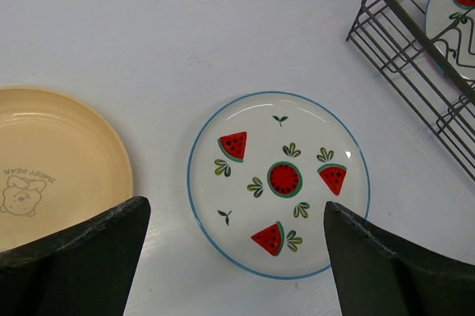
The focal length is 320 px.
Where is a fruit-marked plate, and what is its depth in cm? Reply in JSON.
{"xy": [274, 156], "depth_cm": 36.2}
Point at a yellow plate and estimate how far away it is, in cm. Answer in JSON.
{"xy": [58, 168], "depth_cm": 30.9}
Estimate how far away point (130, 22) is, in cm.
36.8
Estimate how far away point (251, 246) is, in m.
0.332
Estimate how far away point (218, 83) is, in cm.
37.4
